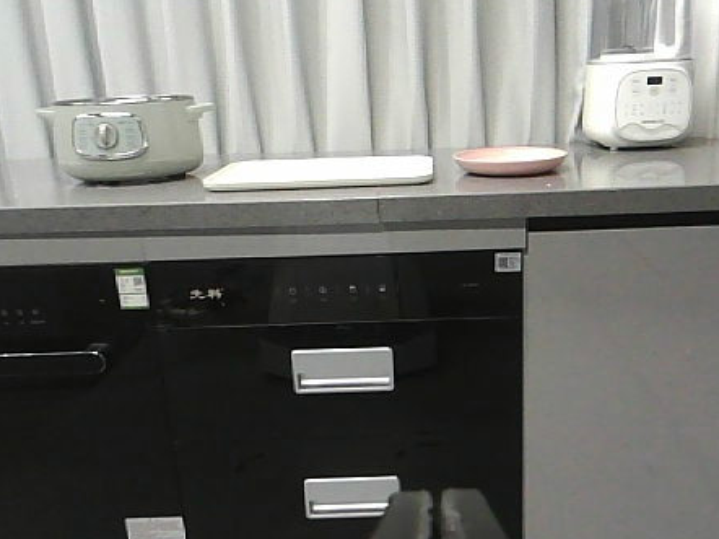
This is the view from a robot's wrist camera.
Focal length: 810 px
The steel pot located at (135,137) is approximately 0.13 m in width.
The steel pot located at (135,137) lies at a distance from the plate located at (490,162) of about 0.59 m.
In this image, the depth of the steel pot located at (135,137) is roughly 1.34 m.
